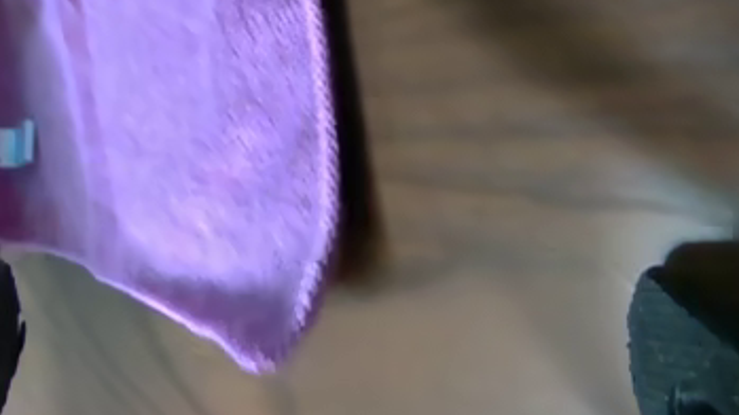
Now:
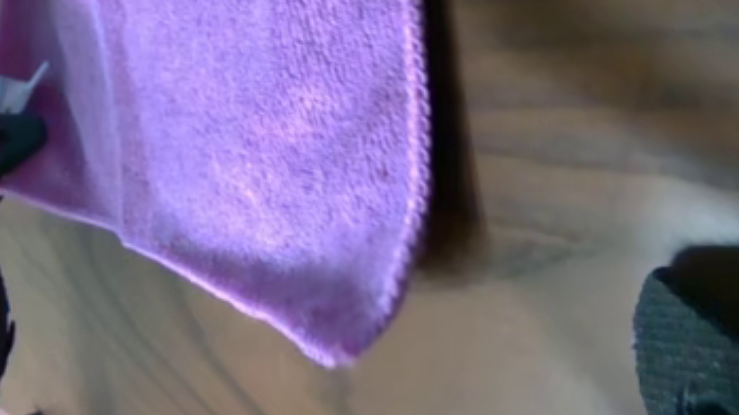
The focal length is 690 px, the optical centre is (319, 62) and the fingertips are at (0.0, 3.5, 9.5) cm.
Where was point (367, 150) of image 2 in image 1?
[292, 182]
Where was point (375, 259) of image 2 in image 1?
[300, 278]
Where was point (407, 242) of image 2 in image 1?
[321, 262]
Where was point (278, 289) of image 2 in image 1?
[223, 309]
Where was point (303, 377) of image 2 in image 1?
[255, 393]
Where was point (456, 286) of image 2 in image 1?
[368, 298]
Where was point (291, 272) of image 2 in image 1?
[237, 293]
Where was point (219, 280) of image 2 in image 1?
[177, 305]
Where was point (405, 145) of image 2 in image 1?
[319, 176]
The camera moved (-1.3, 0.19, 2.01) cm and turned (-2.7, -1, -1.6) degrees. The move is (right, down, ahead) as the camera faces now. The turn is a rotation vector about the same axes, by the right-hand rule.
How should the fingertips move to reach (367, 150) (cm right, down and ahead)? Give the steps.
Match in image 1: (292, 182)
Lens distortion: small
Without the rotation = (292, 182) rotated by (2.7, 1, 1.6) degrees = (301, 148)
Parallax in x = 301 - 367 = -66 px
Pixels from centre = 301 - 319 = -18 px
Depth = (focal length * move right - pixels from centre * move ahead) / parallax = (690 * (-1.3) - (-18) * 2.01) / (-66) = (-897 - (-36.18)) / (-66) = -860.82 / (-66) = 13.0 cm
Right of the camera = (x - centre x) * depth / focal length = (367 - 319) * 13.0 / 690 = 0.9 cm
Down from the camera = (y - centre y) * depth / focal length = (150 - 62) * 13.0 / 690 = 1.7 cm
From the fingertips = (right, down, depth) - fingertips = (0.9, 1.7, 13.0) - (0.0, 3.5, 9.5) = (0.9, -1.8, 3.5) cm
Between the fingers? no
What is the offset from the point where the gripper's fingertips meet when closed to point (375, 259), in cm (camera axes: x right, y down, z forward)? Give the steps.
Match in image 1: (300, 278)
Lens distortion: small
Without the rotation = (300, 278) rotated by (2.7, 1, 1.6) degrees = (307, 242)
Parallax in x = 307 - 375 = -68 px
Pixels from centre = 307 - 319 = -12 px
Depth = (focal length * move right - pixels from centre * move ahead) / parallax = (690 * (-1.3) - (-12) * 2.01) / (-68) = (-897 - (-24.12)) / (-68) = -872.88 / (-68) = 12.8 cm
Right of the camera = (x - centre x) * depth / focal length = (375 - 319) * 12.8 / 690 = 1.0 cm
Down from the camera = (y - centre y) * depth / focal length = (259 - 62) * 12.8 / 690 = 3.7 cm
From the fingertips = (right, down, depth) - fingertips = (1.0, 3.7, 12.8) - (0.0, 3.5, 9.5) = (1.0, 0.2, 3.3) cm
Between the fingers? no
